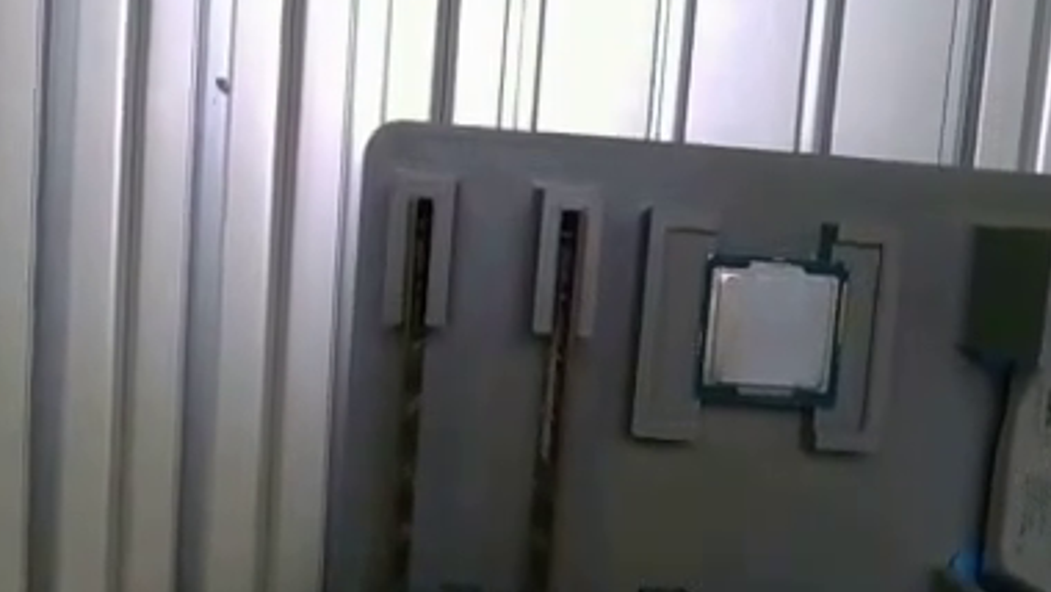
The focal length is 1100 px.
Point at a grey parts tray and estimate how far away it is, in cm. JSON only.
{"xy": [808, 518], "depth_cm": 29.0}
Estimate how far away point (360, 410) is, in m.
0.283
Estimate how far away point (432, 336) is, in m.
0.281
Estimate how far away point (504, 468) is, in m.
0.285
